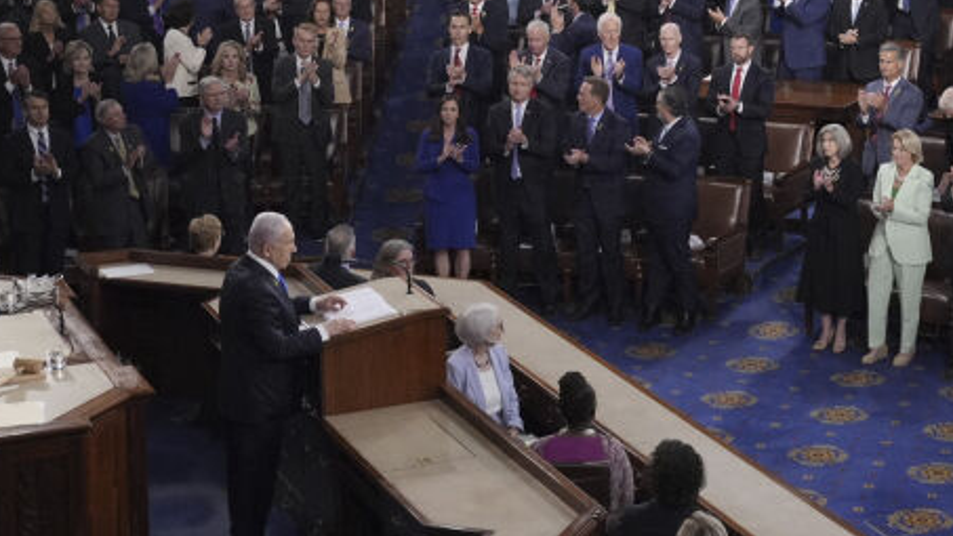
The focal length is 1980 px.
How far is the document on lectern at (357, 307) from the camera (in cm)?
924.2
